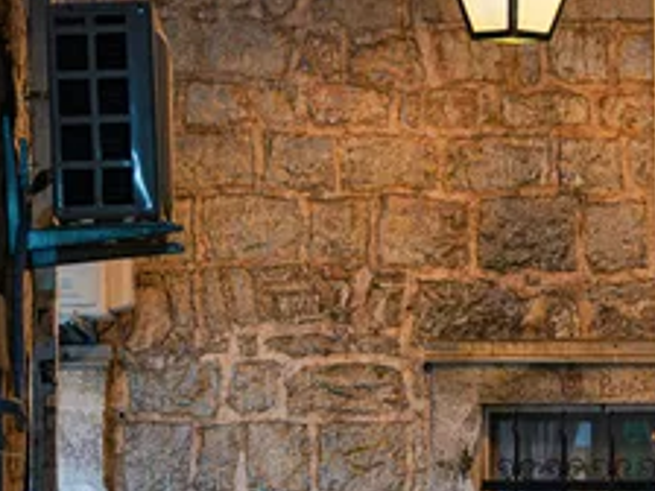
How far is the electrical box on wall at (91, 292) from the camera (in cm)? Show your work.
Edge pixels: (56, 292), (135, 292)
True span: about 28.0 cm
Span in the image = 135 - 56 = 79 px
Focal length: about 2540 px
Distance = focal length * true span / span in the image = 2540 * 28.0 / 79 = 900.3 cm
